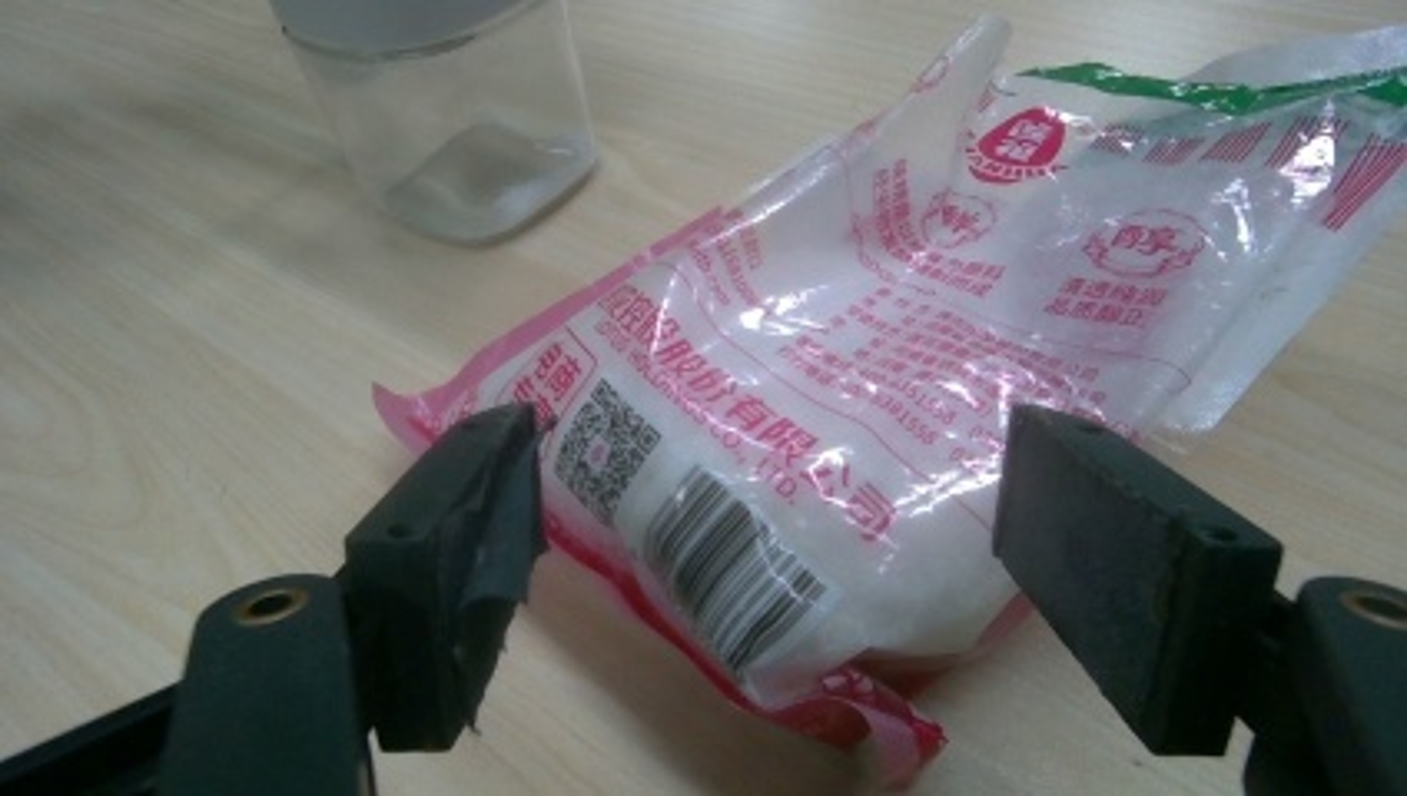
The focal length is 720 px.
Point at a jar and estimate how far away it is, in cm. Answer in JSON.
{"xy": [443, 74], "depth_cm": 20.1}
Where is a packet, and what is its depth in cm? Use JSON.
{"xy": [1073, 237], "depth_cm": 15.2}
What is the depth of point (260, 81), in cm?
33.7
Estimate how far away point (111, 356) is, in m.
0.222
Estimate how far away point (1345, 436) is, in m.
0.173
